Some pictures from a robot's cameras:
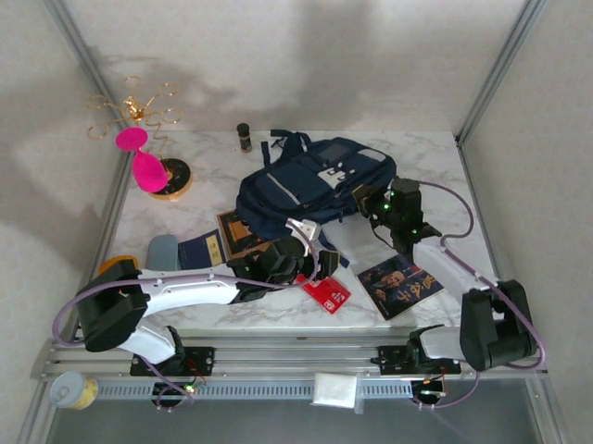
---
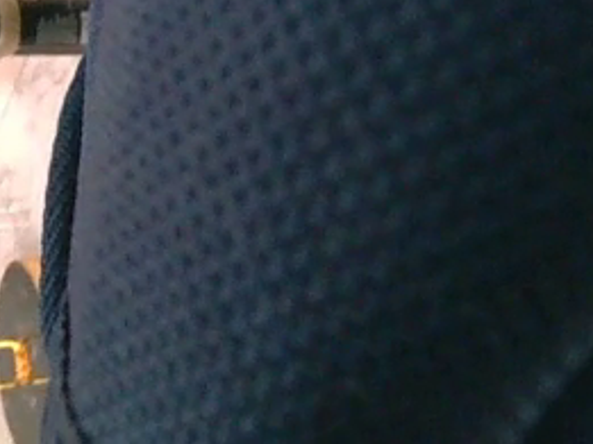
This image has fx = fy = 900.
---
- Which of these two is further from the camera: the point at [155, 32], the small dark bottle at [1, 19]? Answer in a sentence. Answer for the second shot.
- The small dark bottle at [1, 19] is the farther one.
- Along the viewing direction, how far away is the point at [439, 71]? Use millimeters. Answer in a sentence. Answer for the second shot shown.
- The depth is 49 mm.
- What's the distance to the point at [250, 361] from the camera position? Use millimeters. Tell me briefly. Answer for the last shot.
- Maybe 54 mm.
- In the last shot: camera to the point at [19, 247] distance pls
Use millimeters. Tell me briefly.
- Depth: 733 mm.
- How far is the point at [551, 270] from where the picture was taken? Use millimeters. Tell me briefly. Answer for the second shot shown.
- Estimated at 53 mm.
